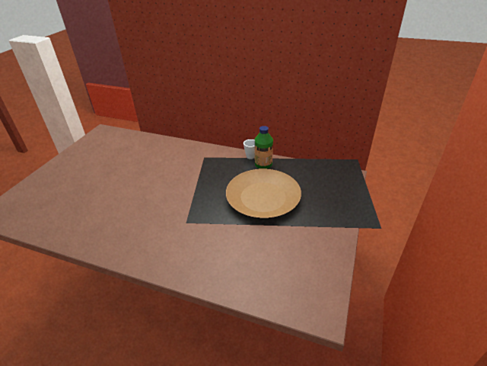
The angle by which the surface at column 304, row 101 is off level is 90°.
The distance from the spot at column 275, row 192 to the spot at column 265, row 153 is 5.9 inches.
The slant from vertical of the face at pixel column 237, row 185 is 65°.
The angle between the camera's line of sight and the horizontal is 39°.
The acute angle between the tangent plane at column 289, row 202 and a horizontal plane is 24°.
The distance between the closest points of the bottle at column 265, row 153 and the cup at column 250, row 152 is 0.4 inches.
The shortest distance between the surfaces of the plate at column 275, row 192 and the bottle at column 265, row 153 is 1.2 inches.
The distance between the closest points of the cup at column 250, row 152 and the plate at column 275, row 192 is 3.7 inches.
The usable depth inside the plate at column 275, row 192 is 0.9 inches.
